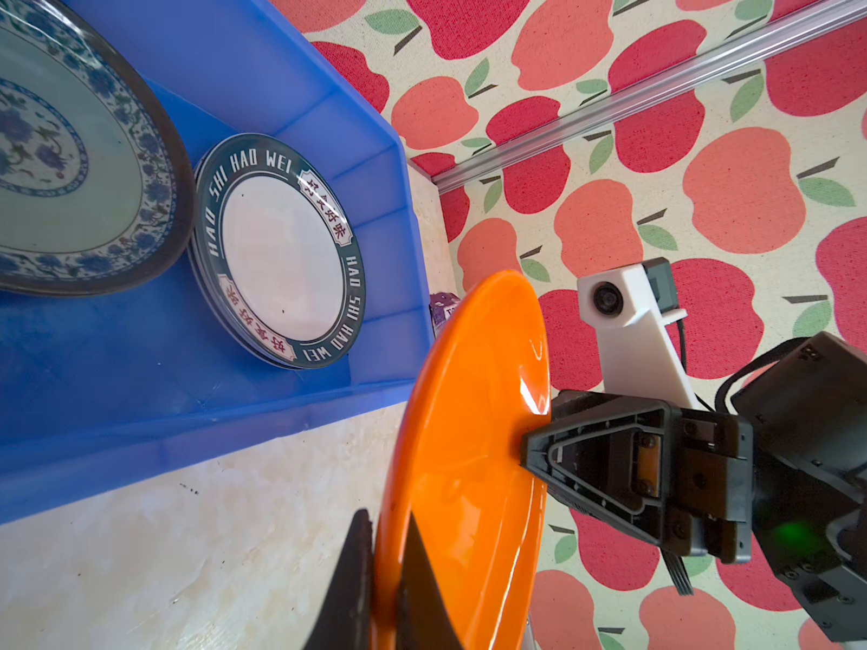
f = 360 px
> If the photo were flipped horizontally, which side would the blue-patterned plate at <33, 188> be on, left or right?
right
> Poking the blue plastic bin at <37, 402> so it moves toward the image's vertical centre line: right or left side?
left
